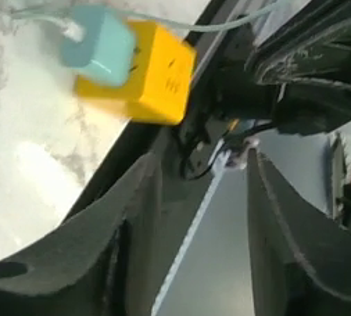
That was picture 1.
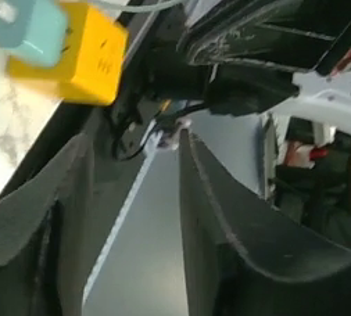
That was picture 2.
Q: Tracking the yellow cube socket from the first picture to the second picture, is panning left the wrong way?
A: no
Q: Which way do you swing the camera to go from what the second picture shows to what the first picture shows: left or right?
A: left
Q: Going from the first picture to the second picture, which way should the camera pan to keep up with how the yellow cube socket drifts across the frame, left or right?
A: left
